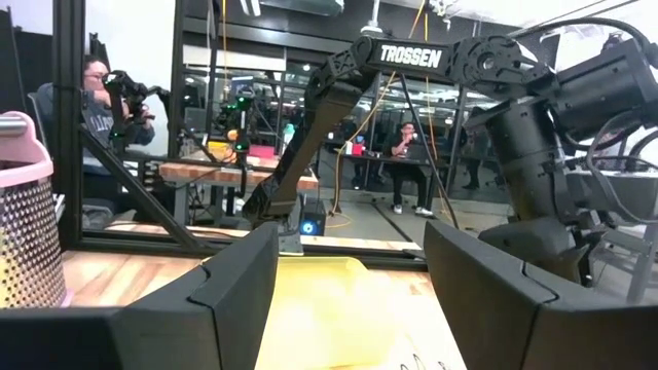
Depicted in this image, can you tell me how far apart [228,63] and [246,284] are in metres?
4.80

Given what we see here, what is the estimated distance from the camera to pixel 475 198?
5054 mm

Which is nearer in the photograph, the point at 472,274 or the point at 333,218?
the point at 472,274

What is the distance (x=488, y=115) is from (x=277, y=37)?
452.6cm

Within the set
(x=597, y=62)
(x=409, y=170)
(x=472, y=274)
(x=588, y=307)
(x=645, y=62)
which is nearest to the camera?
(x=588, y=307)

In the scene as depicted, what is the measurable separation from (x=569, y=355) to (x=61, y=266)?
0.53 m

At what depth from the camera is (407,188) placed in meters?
4.73

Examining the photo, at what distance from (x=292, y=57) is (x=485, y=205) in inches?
140.00

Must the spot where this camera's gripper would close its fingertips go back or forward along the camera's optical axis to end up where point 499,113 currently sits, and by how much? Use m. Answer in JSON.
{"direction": "forward", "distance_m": 0.208}

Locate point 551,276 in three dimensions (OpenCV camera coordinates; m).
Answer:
(0.047, 0.020, 0.068)

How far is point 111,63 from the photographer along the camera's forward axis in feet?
11.37

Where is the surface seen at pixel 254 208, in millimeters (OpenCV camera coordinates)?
(-142, 51, 653)

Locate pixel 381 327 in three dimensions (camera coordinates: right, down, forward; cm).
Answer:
(8.2, 21.7, 49.7)

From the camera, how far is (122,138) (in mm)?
1691

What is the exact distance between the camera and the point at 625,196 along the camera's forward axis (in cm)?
26.3

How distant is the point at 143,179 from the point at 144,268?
4.184 ft

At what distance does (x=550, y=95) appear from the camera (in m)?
0.29

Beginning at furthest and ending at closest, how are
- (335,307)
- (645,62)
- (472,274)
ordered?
1. (335,307)
2. (645,62)
3. (472,274)

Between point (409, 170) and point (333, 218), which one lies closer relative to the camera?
point (333, 218)

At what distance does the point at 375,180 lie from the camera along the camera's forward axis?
15.830ft

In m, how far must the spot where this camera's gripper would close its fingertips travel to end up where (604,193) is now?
0.27

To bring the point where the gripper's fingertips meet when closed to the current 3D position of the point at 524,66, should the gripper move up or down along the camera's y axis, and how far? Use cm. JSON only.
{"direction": "up", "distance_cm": 12.3}

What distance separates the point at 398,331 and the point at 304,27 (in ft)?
14.82

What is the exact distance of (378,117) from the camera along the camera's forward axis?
4.59 meters

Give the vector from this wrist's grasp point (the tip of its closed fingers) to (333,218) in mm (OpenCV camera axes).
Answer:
(68, 413, 3858)

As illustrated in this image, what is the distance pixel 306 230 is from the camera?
239.5 cm
